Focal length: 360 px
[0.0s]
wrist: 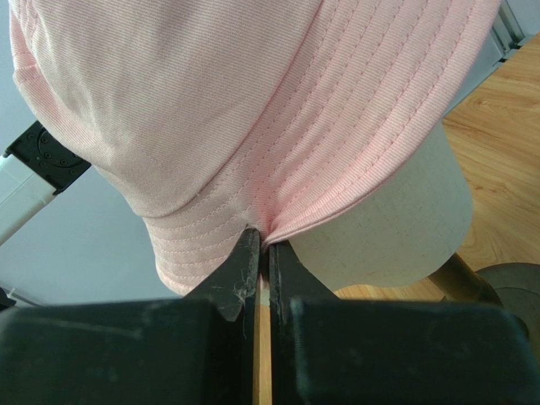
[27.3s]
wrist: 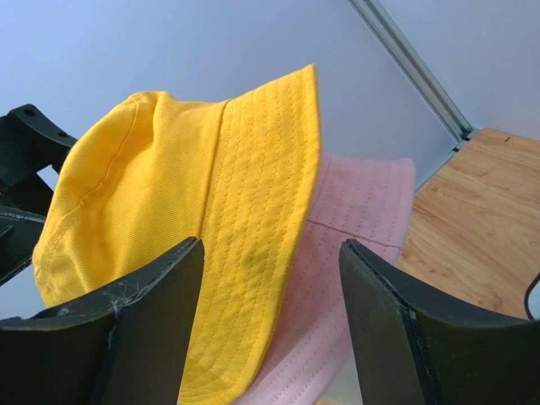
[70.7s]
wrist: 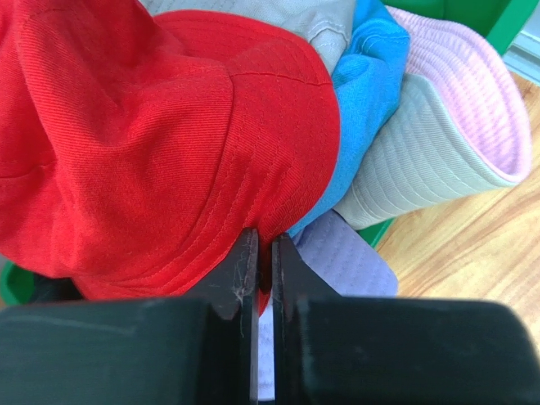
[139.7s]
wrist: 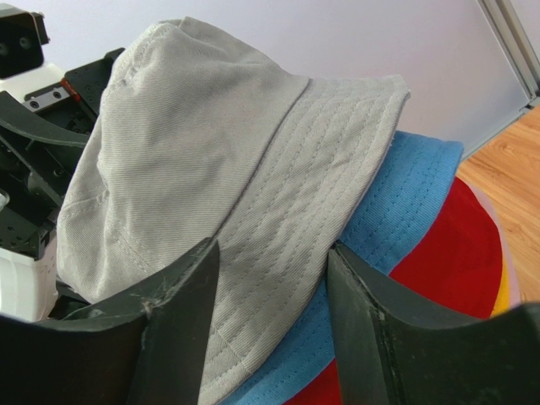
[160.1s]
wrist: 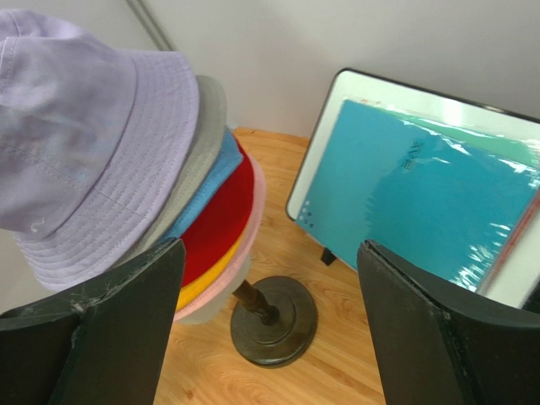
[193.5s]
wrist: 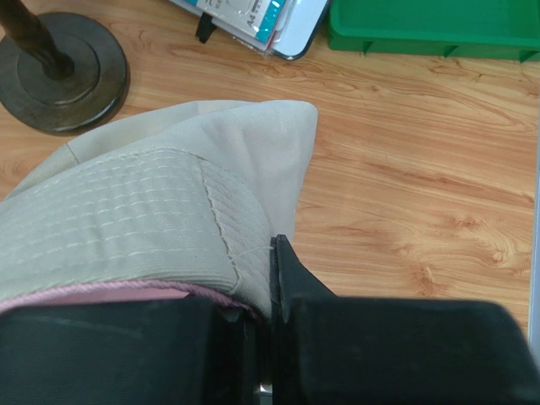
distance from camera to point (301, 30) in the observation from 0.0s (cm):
11.4
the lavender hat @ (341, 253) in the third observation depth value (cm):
16.5
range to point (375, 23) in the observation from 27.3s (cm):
65.5
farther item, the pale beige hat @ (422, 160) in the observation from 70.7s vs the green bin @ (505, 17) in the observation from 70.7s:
green bin
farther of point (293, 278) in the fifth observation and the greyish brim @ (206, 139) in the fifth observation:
point (293, 278) in the fifth observation
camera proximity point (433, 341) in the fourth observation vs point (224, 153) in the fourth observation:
point (433, 341) in the fourth observation
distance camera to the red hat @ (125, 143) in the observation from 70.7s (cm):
10.1
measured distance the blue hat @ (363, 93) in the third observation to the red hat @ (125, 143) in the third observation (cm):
9.1
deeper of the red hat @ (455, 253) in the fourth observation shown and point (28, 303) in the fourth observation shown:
point (28, 303) in the fourth observation shown
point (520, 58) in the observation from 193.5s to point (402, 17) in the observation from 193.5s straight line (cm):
19.1
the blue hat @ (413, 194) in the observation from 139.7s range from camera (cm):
13.7
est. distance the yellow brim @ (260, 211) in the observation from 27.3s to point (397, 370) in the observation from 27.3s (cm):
10.0
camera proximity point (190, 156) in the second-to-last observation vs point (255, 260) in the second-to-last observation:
point (190, 156) in the second-to-last observation
